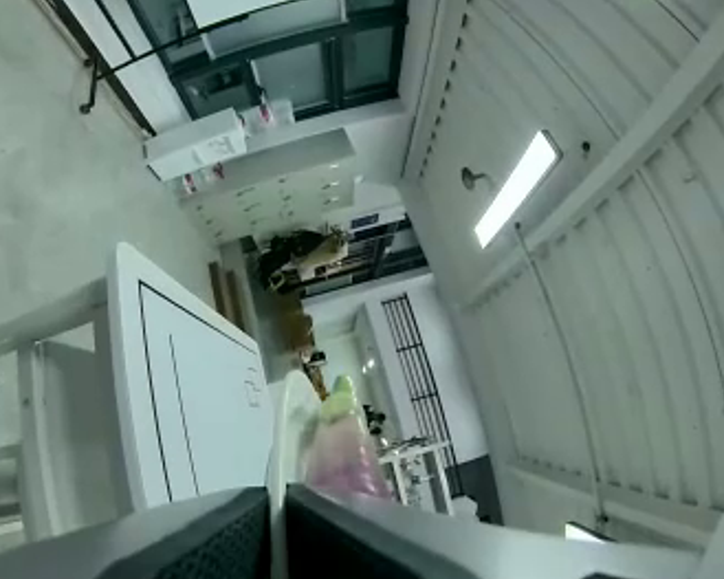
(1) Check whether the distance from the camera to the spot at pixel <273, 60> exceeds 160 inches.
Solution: no
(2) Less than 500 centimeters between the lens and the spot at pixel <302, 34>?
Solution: yes
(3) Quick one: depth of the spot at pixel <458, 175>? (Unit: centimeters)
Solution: The depth is 313.9 centimeters.
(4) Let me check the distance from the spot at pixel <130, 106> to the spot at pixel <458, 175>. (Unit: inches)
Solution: My estimate is 109.9 inches.
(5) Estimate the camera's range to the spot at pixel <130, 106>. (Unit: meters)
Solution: Roughly 1.883 meters from the viewpoint.
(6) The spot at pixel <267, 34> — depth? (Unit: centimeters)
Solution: Depth: 214.6 centimeters.
